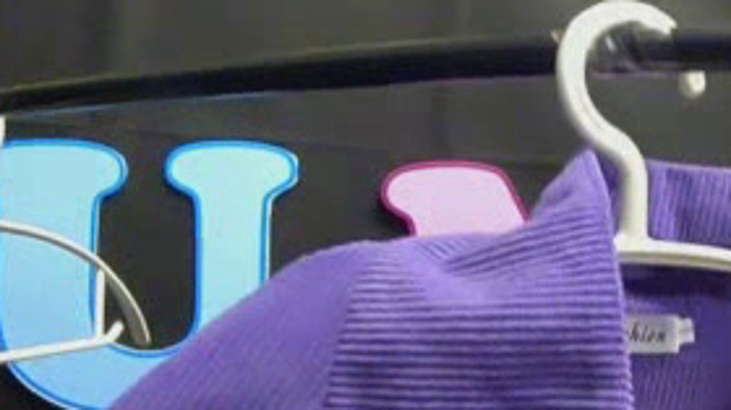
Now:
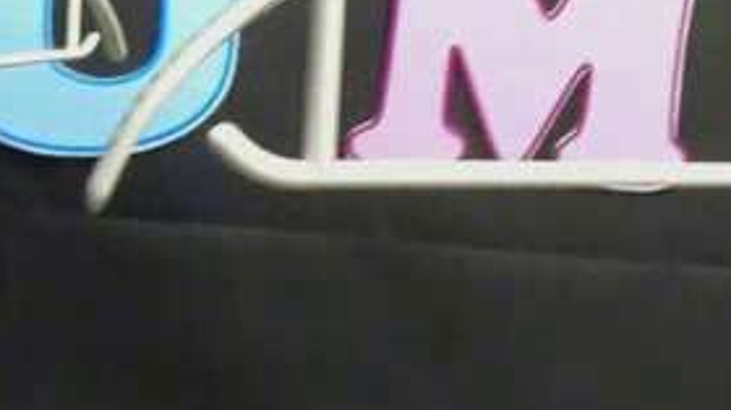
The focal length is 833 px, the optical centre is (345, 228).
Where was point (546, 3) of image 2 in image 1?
hidden
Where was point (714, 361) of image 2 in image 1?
out of view
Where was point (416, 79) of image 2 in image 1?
hidden
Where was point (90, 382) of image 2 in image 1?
out of view
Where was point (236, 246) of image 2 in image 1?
out of view
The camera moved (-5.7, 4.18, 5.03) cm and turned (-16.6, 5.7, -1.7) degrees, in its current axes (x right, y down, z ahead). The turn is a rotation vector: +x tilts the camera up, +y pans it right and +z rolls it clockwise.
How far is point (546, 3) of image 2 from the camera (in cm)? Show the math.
Same point in image 1: hidden, so can't triangulate
Depth: about 74.5 cm
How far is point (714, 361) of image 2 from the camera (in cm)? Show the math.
Same point in image 1: out of view, so can't triangulate
Depth: about 88.3 cm
